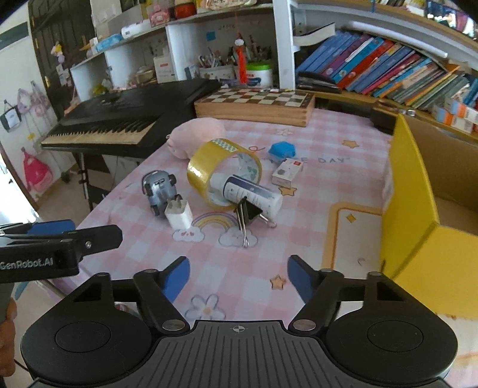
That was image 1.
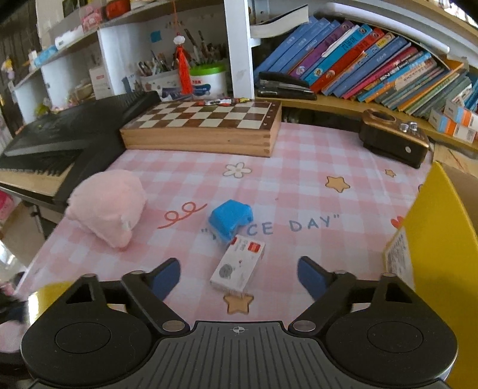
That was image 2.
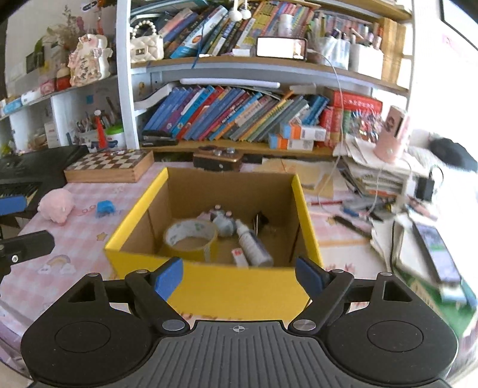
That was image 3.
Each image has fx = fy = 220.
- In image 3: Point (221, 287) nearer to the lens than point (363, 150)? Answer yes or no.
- Yes.
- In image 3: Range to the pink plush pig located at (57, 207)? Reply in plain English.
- The depth is 0.386 meters.
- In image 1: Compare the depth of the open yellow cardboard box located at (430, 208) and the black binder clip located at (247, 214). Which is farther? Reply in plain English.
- The black binder clip sits farther back.
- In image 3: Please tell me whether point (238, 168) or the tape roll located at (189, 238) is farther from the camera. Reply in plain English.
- The farther one is point (238, 168).
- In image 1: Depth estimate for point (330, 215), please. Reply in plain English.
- That's 0.273 meters.
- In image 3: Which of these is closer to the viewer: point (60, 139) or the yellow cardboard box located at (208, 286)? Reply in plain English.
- I'd say the yellow cardboard box located at (208, 286).
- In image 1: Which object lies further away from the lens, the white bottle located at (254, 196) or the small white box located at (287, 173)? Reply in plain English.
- The small white box is farther.
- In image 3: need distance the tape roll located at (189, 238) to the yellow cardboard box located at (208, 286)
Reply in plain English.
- approx 0.177 meters
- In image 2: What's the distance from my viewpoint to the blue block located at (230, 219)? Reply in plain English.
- About 0.222 meters from the camera.
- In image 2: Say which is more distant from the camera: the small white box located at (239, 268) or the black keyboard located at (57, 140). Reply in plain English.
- The black keyboard sits farther back.
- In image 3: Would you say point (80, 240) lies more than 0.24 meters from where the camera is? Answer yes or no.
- Yes.
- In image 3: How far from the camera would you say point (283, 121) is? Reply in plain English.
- Approximately 0.704 meters.
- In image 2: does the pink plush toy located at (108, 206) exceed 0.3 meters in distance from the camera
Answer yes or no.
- No.
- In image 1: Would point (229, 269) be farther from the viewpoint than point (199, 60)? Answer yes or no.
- No.
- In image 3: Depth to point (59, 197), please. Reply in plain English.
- About 0.395 meters.
